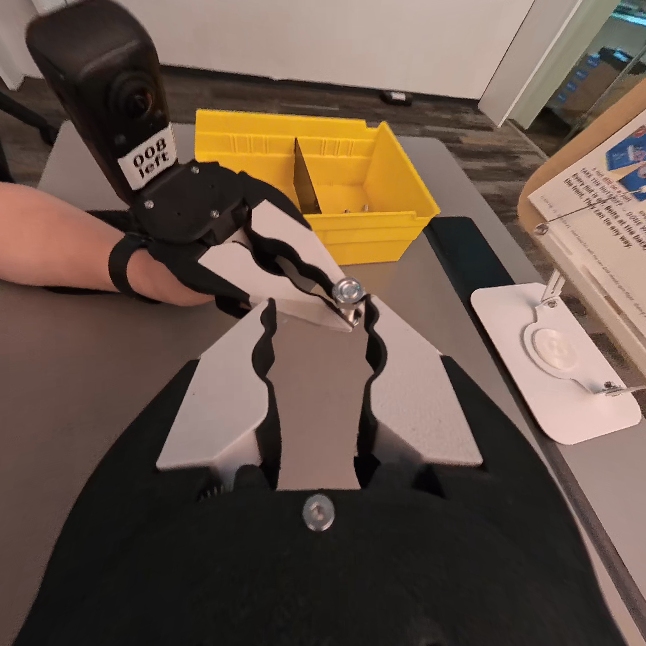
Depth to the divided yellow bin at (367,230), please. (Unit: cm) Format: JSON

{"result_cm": 34.0}

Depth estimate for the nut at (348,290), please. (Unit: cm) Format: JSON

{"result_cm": 14.9}

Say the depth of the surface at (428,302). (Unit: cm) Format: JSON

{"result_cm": 39.7}

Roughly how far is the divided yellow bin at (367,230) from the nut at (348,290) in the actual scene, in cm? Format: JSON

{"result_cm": 21.8}

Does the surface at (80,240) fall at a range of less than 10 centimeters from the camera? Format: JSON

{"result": false}

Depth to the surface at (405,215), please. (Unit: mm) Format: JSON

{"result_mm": 331}

